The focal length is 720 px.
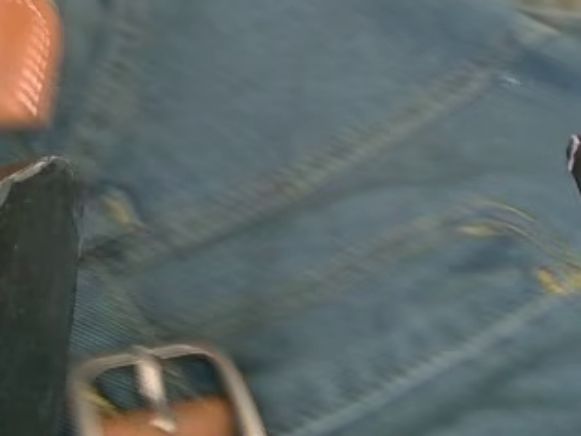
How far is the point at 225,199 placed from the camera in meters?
0.23

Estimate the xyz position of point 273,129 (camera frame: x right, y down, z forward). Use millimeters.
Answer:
(-6, -30, 243)

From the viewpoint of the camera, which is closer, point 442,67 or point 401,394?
point 401,394

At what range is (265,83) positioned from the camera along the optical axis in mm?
247

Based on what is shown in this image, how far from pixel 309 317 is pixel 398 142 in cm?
7.8

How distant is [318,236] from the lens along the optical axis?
0.741ft

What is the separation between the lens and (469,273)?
0.757 feet

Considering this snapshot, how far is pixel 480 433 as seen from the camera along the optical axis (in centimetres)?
21.1

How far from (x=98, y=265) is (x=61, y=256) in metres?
0.11

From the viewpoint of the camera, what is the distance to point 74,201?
0.10 metres

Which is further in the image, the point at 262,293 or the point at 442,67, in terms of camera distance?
the point at 442,67

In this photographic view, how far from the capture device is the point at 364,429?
0.20 meters

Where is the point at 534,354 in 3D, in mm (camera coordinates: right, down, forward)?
(74, 41, 225)

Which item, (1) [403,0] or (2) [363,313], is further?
(1) [403,0]

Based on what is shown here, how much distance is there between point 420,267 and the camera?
8.95 inches

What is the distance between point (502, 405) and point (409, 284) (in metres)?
0.04

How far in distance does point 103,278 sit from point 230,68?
0.09 metres

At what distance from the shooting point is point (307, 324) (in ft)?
0.68

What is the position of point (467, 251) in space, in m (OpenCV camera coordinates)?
(0.057, 0.010, 0.235)

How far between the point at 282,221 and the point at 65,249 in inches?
5.30

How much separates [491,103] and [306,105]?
0.07 m
